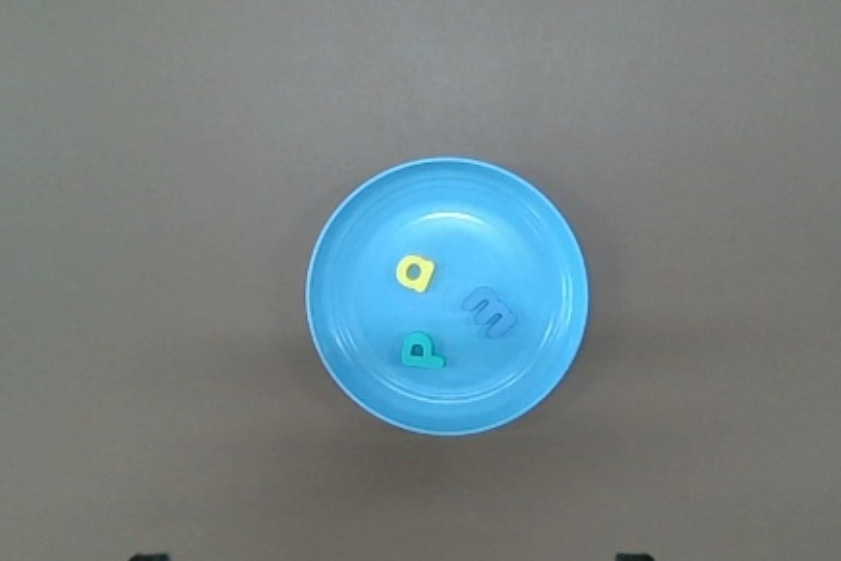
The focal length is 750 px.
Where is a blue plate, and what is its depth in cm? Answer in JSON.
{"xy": [451, 347], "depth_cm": 55.2}
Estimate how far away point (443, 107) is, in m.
0.536
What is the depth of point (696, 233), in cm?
54.5
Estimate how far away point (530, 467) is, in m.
0.571
